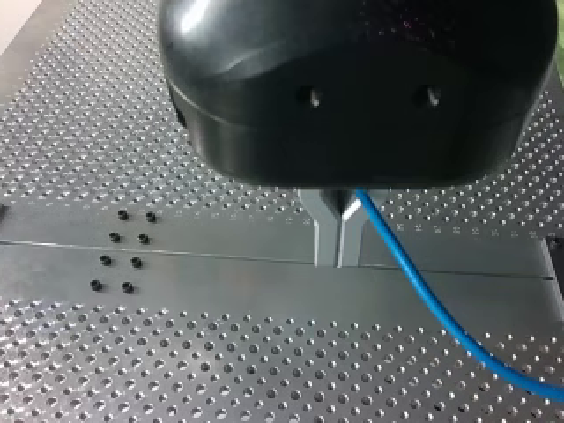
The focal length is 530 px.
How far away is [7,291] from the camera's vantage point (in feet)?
1.699

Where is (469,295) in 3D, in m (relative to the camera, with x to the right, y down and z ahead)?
(0.182, 0.081, 0.512)

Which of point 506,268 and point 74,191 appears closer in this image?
point 506,268

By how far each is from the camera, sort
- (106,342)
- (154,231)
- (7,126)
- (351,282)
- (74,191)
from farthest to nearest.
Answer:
1. (7,126)
2. (74,191)
3. (154,231)
4. (351,282)
5. (106,342)

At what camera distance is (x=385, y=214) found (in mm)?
582

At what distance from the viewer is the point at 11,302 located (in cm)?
51.0

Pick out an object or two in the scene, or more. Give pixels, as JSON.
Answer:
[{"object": "blue cable", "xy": [411, 272]}]

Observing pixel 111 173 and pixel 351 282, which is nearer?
pixel 351 282

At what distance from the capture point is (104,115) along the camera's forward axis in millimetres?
696

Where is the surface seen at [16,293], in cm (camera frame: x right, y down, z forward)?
(-25.1, 7.8, 51.6)

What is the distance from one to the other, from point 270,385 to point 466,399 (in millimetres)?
165

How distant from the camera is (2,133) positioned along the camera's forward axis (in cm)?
67.2

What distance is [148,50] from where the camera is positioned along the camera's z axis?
31.32 inches

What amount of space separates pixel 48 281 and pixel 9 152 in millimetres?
208

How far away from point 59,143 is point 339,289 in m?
0.388

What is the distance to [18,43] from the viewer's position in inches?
31.71

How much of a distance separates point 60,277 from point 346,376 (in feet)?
0.952

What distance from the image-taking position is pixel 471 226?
0.570 meters
